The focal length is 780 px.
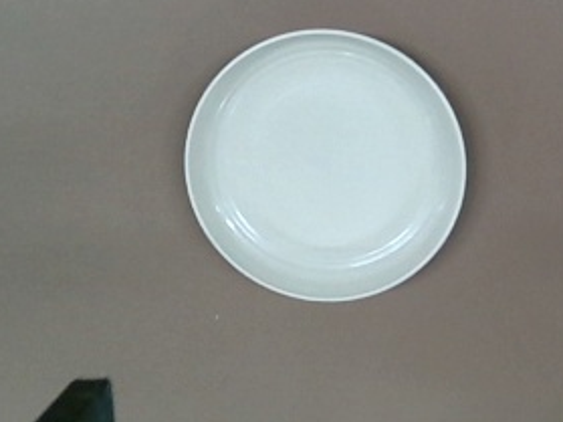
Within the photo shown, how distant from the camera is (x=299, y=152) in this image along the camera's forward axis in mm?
572

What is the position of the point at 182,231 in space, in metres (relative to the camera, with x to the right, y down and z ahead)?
(-0.073, 0.014, 0.616)

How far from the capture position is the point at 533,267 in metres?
0.573

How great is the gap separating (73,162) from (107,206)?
42 mm

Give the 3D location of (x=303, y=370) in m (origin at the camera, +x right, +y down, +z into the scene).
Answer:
(0.019, 0.124, 0.635)

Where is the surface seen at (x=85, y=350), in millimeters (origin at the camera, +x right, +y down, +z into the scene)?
(-151, 108, 664)

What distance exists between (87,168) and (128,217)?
0.047m

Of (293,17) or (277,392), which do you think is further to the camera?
(277,392)

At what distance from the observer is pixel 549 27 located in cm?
51.5

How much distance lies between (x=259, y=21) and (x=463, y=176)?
0.181 meters

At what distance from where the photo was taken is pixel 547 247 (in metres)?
0.566

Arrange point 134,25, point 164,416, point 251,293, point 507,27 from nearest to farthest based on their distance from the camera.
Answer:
1. point 507,27
2. point 134,25
3. point 251,293
4. point 164,416

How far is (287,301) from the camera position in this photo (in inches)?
24.38

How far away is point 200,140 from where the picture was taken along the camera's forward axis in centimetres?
57.0

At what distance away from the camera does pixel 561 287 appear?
574 millimetres

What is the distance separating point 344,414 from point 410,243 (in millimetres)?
160

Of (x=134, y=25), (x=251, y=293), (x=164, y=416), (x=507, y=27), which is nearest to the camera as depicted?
(x=507, y=27)

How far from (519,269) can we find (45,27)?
0.390 m

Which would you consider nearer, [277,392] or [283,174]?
[283,174]

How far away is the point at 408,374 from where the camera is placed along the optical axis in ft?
2.036

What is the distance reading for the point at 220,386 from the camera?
2.142ft

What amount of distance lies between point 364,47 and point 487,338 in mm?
244
